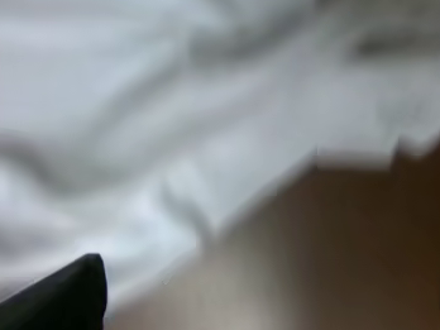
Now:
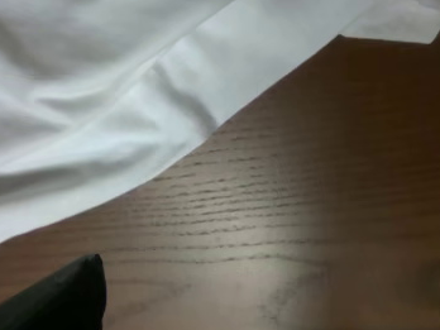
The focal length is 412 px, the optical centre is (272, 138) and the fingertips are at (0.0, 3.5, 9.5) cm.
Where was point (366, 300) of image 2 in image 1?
out of view
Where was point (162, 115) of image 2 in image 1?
[162, 221]
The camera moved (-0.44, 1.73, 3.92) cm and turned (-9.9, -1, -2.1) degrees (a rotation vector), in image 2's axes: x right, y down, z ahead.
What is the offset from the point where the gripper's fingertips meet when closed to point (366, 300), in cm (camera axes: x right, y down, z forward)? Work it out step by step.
In image 1: out of view, so can't triangulate
Estimated depth ≈ 25.2 cm
Right of the camera = (x - centre x) · depth / focal length = (366 - 272) · 25.2 / 412 = 5.7 cm
Down from the camera = (y - centre y) · depth / focal length = (300 - 138) · 25.2 / 412 = 9.9 cm
Offset = (right, down, depth) - fingertips = (5.7, 9.9, 25.2) - (0.0, 3.5, 9.5) = (5.7, 6.4, 15.7) cm
If I closed now, would that point be between the fingertips? no
